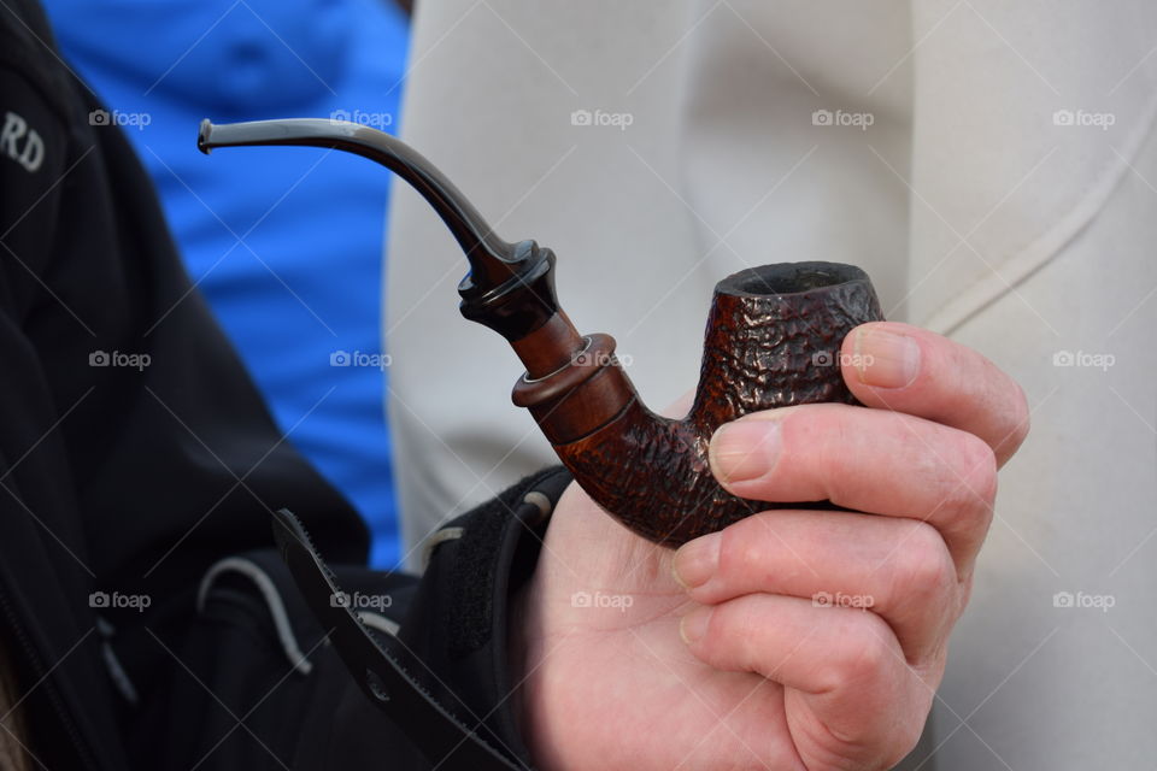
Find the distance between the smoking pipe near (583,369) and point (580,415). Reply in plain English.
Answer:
It's about 1.0 cm.
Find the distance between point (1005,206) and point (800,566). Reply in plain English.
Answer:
It's about 11.5 cm.
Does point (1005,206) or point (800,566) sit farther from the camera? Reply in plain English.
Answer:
It's point (1005,206).
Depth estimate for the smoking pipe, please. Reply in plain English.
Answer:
That's 30.7 cm.
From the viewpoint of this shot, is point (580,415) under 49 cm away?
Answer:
yes
